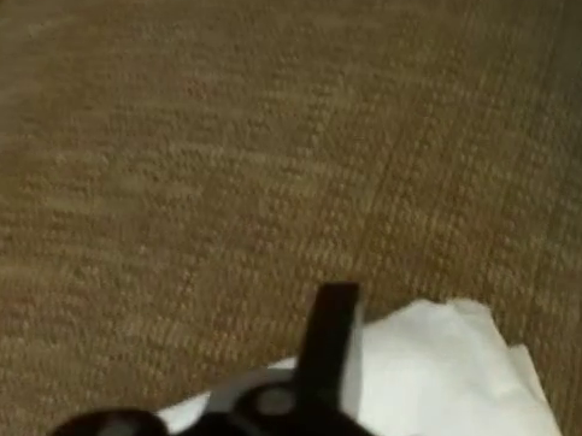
Q: Quick one: the spot at (34,139) or the towel at pixel (470,405), which is farther out from the camera?
A: the spot at (34,139)
Q: Quick one: the spot at (6,133) or the spot at (283,218), which is farther out from the camera?
A: the spot at (6,133)
Q: Quick one: the spot at (265,241) or the spot at (187,435), which is farther out from the camera?
A: the spot at (265,241)
Q: Quick one: the spot at (298,396) or the spot at (168,388), which is farther out from the camera?
A: the spot at (168,388)
Q: Judging from the image, how far is the towel at pixel (470,405) from the spot at (6,133) (cm)?
A: about 28.9 centimetres
